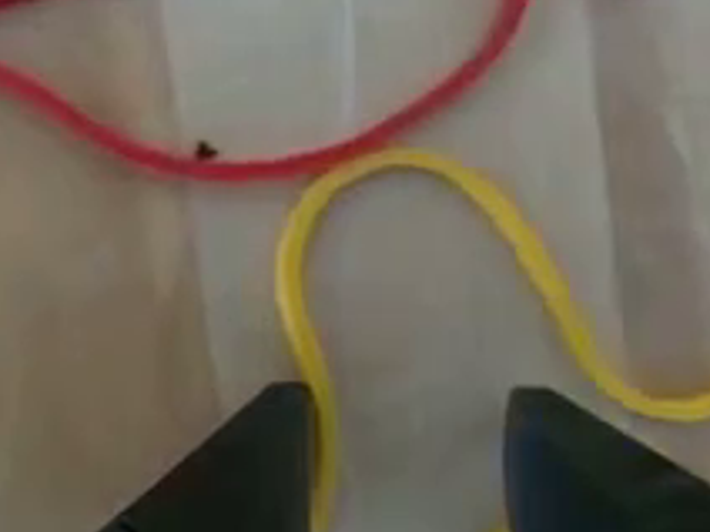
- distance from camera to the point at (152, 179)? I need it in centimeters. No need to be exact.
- around 11 centimetres
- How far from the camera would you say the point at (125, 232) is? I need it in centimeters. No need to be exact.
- around 11 centimetres
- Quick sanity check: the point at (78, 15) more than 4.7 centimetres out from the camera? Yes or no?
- yes
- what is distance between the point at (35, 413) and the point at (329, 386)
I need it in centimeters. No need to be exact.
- around 3 centimetres
